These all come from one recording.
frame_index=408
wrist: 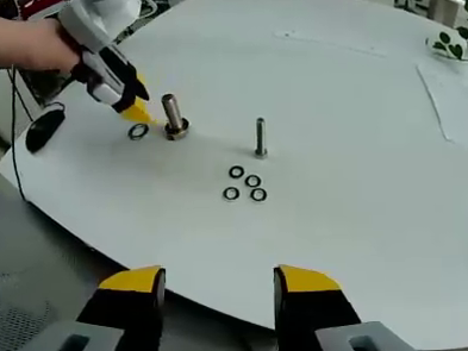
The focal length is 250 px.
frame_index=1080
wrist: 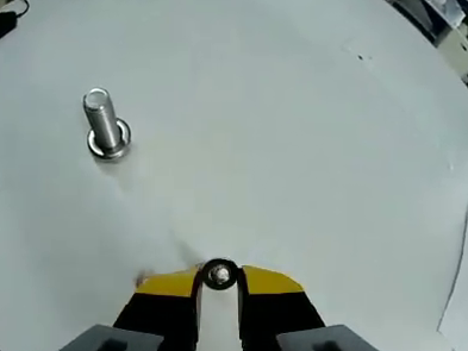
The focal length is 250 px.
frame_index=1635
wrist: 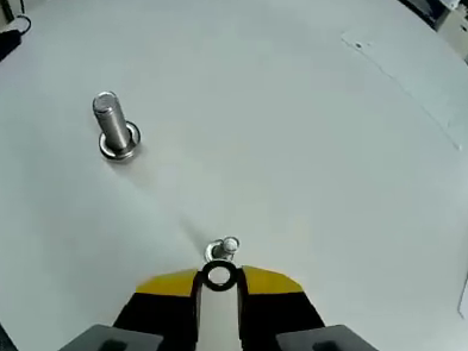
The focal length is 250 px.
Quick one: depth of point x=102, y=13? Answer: 28.2 cm.
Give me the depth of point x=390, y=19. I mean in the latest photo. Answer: 46.5 cm.
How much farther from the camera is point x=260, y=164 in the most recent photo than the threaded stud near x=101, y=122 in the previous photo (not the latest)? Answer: 7.7 cm.
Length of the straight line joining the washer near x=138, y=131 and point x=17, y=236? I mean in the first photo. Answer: 27.0 cm.
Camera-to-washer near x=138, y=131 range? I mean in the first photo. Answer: 37.8 cm.
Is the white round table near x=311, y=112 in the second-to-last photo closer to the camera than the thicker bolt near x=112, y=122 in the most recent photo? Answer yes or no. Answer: No.
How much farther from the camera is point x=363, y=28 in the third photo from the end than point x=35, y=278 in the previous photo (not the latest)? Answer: 43.5 cm.
